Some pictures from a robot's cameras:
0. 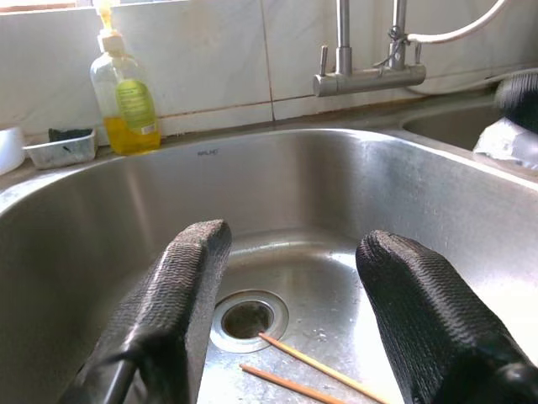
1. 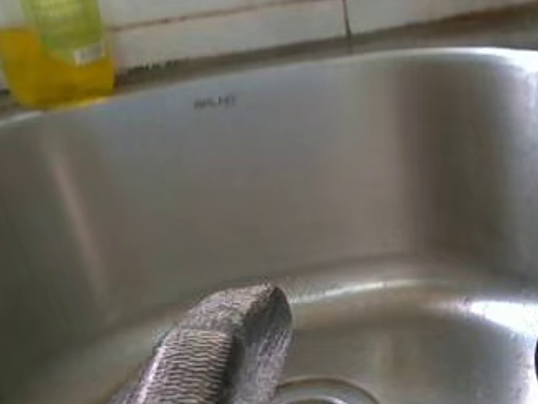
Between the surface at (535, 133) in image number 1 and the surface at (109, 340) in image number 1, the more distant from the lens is the surface at (109, 340) in image number 1.
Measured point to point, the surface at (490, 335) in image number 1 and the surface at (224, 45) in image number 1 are 29.3 centimeters apart.
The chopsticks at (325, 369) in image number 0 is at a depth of 35.8 centimeters.
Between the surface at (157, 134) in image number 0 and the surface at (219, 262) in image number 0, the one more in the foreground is the surface at (219, 262) in image number 0.
